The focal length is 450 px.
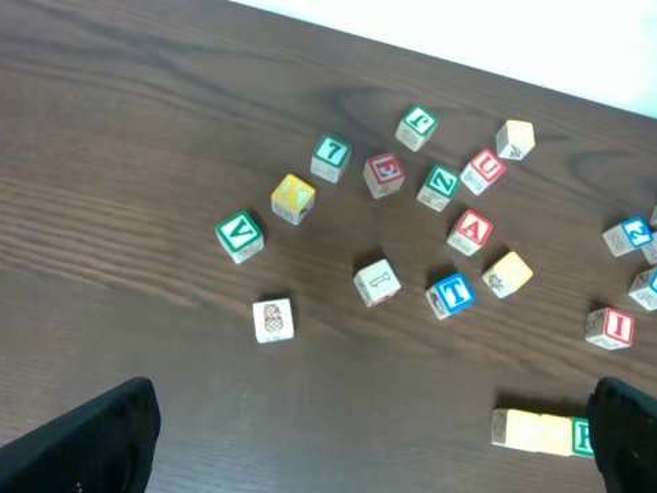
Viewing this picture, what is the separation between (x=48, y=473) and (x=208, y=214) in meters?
0.376

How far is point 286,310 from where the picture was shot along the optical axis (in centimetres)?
37.7

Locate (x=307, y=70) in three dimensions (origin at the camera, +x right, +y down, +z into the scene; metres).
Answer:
(-0.023, -0.197, 0.502)

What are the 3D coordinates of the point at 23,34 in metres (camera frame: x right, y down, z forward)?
(-0.310, -0.217, 0.482)

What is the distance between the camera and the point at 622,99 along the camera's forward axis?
0.523 m

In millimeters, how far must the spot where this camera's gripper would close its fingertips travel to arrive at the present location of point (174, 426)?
323

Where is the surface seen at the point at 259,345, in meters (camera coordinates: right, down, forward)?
(-0.059, 0.087, 0.396)

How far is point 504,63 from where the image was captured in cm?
51.7

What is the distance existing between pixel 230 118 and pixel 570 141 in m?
0.391

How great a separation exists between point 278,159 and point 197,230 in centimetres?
10.7

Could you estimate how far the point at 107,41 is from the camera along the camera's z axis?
49.0 centimetres

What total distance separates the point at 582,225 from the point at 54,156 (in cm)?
54.2

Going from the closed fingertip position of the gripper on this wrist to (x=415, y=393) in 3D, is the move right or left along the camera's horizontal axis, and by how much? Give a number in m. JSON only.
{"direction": "right", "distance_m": 0.070}

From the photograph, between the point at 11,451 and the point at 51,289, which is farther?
the point at 51,289

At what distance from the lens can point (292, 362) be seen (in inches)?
15.48

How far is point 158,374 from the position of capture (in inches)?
15.00

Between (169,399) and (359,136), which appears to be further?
(359,136)

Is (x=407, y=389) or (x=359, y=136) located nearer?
(x=407, y=389)

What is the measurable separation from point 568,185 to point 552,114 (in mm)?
97

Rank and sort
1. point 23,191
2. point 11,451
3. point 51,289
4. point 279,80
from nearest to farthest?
point 11,451, point 51,289, point 23,191, point 279,80

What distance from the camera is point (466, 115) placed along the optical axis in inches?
19.78

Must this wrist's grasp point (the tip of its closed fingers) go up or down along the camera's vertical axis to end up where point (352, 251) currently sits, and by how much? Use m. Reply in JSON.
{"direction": "up", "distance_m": 0.029}

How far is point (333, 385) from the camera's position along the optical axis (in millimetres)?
389

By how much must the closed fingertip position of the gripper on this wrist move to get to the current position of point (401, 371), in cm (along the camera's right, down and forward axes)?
(5.9, 8.0, 30.3)

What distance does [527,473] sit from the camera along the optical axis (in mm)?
378

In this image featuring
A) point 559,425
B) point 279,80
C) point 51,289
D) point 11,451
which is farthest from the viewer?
point 279,80

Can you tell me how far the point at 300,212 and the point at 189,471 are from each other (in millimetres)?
231
